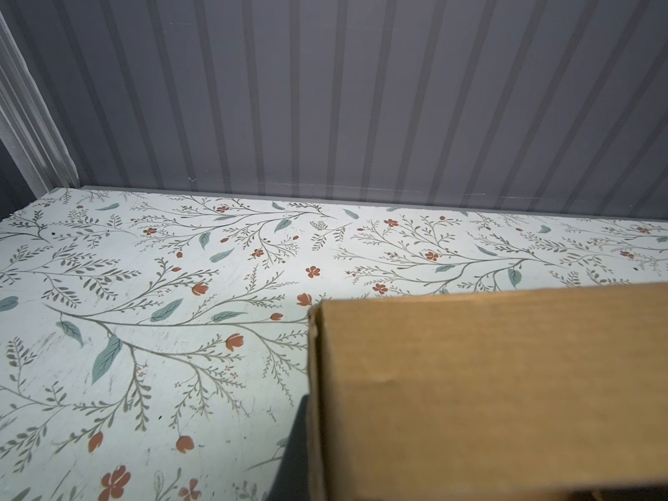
The depth gap between point 322,335 and the farther point 613,193 is 40 centimeters.
A straight line from point 77,36 to point 316,54 would be 30 centimeters long.
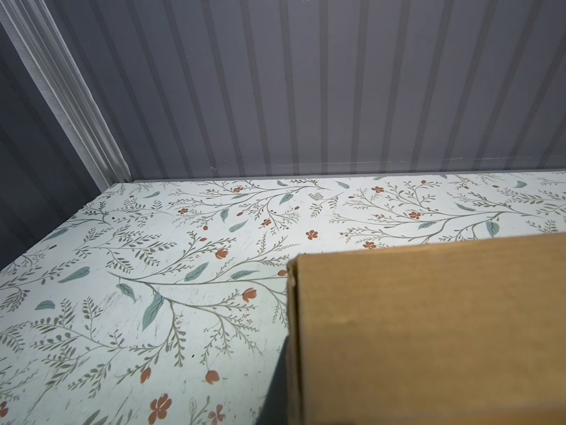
A straight line from point 68,256 to point 362,154 would be 47 centimeters long.
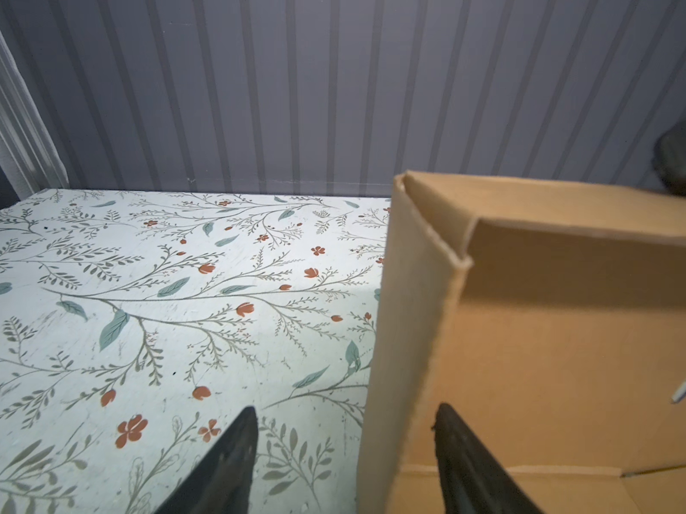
A straight line from point 588,140 to point 24,246 would be 78 centimeters long.
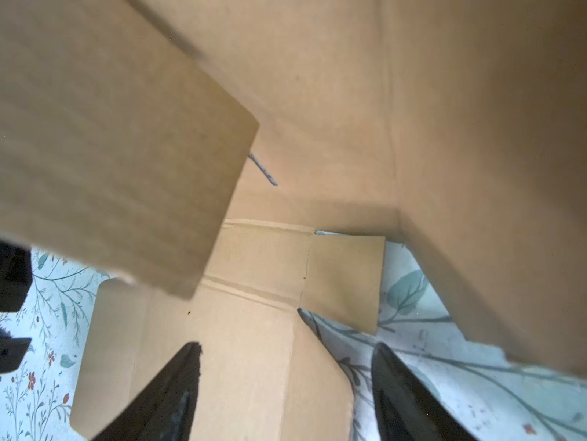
A straight line from point 88,331 to point 88,408 would be 6 centimeters long.
